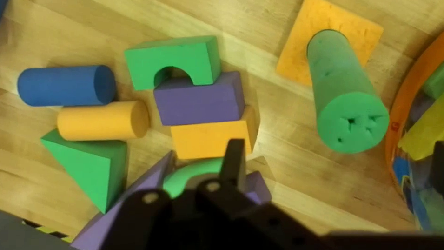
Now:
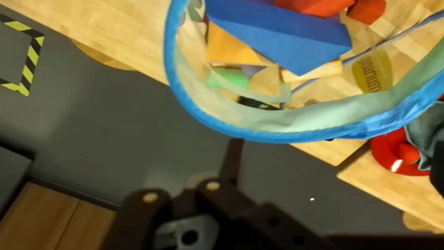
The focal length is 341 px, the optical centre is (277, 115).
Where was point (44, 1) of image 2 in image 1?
out of view
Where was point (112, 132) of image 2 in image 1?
out of view
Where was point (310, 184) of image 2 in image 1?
out of view
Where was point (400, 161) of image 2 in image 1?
out of view
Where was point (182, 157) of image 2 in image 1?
out of view
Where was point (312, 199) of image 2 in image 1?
out of view
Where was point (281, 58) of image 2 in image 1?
out of view
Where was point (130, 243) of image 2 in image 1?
on the gripper
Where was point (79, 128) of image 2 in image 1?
out of view
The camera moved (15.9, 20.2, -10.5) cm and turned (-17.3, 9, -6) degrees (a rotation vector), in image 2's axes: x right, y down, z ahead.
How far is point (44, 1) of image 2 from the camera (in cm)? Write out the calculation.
In image 1: out of view, so can't triangulate
Depth by eye ≈ 54.3 cm
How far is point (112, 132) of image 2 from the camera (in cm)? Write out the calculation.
In image 1: out of view, so can't triangulate
Depth by eye ≈ 213.5 cm
